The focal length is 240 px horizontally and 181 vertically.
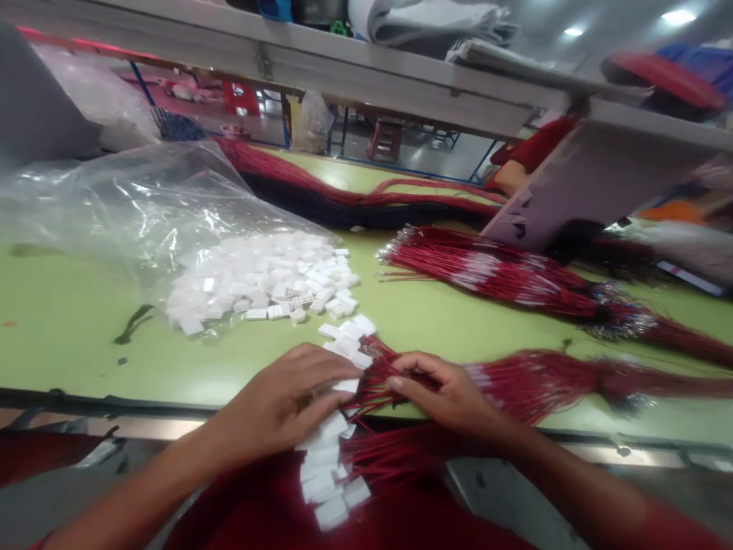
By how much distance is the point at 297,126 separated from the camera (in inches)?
70.83

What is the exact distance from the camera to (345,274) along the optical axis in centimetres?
43.8

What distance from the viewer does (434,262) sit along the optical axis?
0.471 meters

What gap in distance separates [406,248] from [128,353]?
1.528 ft

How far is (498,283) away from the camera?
430 mm

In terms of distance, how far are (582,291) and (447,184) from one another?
0.613 meters

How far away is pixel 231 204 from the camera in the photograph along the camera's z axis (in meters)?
0.409

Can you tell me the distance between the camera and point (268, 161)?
74.4 centimetres

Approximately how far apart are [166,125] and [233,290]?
815 millimetres

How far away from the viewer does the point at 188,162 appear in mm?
394

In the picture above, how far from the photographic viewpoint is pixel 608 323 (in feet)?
1.286

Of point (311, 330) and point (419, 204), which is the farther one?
point (419, 204)

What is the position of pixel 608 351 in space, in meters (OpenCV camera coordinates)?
(0.434, 0.183, 0.416)

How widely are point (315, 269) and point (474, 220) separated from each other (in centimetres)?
50.2

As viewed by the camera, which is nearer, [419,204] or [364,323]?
[364,323]

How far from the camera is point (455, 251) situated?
1.676 ft

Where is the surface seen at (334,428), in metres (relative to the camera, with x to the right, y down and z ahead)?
(-0.031, 0.198, 0.238)

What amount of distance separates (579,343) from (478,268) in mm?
256

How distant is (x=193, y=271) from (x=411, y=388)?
0.386 meters

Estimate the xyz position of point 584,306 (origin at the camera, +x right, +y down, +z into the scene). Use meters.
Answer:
(0.370, 0.071, 0.395)
